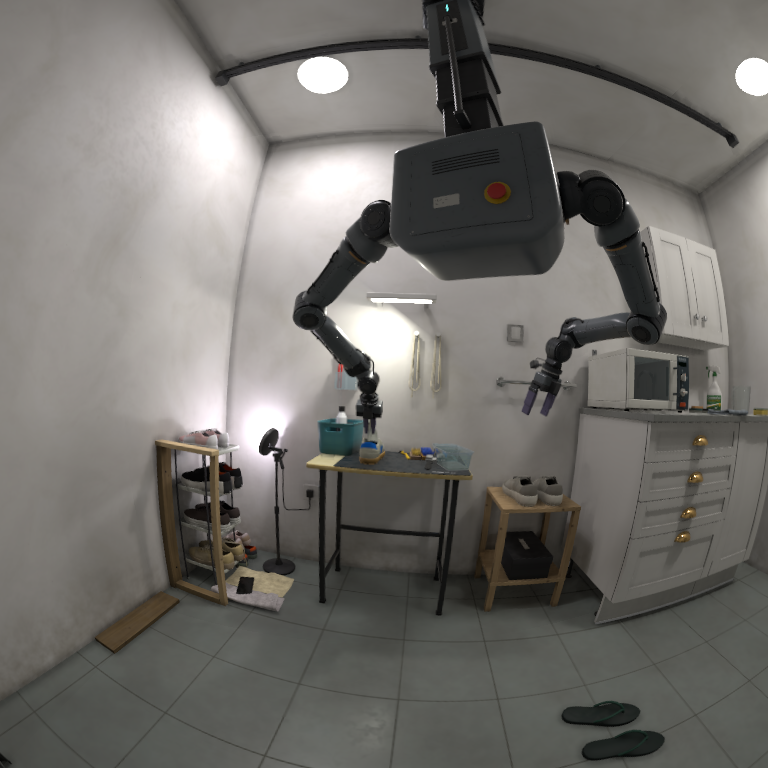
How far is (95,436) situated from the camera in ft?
2.57

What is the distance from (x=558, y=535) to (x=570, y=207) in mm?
1577

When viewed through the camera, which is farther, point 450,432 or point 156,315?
point 450,432

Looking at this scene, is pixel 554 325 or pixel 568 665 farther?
pixel 554 325

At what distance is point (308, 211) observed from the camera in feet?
5.36

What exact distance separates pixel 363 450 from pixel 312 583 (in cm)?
75.1

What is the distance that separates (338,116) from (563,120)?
129.9 cm

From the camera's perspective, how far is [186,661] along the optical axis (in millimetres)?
671

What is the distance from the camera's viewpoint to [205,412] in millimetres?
1451

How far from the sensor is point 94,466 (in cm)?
76.9

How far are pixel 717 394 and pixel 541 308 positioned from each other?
123.0 centimetres

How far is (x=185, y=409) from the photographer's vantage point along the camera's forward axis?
50.92 inches

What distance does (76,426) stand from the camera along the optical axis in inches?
27.68

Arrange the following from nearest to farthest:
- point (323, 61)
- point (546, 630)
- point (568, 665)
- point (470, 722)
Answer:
point (470, 722), point (568, 665), point (546, 630), point (323, 61)

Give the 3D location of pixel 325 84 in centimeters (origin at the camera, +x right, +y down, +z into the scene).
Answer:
(-29.4, -150.6, 116.2)

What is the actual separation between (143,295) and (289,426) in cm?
93.1

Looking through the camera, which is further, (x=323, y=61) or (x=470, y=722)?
(x=323, y=61)

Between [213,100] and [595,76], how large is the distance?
1.83m

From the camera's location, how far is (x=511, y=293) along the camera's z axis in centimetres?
151.0

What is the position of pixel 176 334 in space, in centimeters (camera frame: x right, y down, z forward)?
(-87.9, -21.0, 120.2)

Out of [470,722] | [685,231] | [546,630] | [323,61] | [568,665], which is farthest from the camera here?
[685,231]

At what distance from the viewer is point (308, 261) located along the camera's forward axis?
1622 millimetres

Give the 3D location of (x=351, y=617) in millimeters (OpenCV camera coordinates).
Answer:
(-132, 949, 1109)
